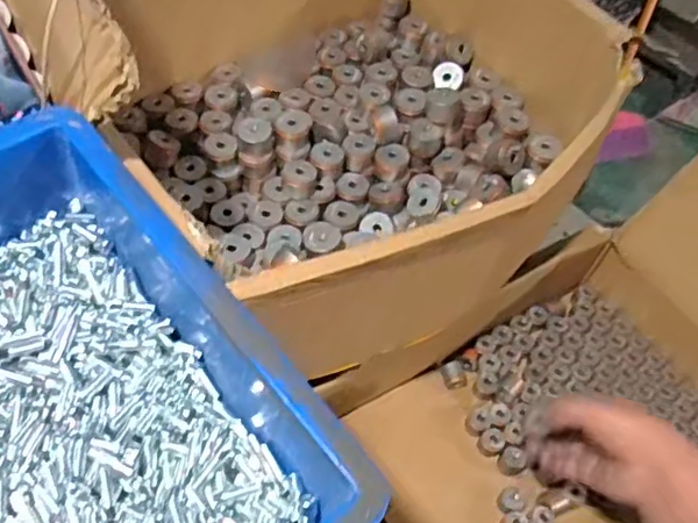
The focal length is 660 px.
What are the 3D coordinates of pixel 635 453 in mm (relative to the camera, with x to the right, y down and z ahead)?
(208, 143, 489)

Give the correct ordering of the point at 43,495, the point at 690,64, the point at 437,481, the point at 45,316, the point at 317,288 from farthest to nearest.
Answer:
the point at 690,64
the point at 437,481
the point at 317,288
the point at 45,316
the point at 43,495

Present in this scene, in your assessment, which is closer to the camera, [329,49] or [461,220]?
[461,220]

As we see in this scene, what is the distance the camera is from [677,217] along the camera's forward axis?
70.7 centimetres

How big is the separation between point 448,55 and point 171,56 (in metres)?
0.309

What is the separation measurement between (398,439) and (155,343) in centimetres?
35.8

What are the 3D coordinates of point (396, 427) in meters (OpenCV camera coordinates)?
(0.048, 0.176, 0.684)

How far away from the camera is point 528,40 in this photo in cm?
72.2

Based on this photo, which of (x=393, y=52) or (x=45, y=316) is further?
(x=393, y=52)

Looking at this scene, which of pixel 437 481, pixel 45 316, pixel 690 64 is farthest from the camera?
pixel 690 64

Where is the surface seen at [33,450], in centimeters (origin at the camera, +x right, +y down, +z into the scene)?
(-17.4, 10.5, 34.4)

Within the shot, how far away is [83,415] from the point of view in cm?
36.2

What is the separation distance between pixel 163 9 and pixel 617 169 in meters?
1.622

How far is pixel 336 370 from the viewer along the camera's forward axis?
55.9 cm

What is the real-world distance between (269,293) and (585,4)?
0.442m

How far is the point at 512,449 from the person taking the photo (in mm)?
656

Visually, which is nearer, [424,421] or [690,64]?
[424,421]

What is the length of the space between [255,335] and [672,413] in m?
0.556

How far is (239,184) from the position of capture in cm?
71.2

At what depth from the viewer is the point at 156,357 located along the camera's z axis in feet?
1.270

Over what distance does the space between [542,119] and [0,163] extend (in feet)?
1.799

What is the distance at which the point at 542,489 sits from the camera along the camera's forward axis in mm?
646

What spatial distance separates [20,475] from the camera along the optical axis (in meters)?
0.339
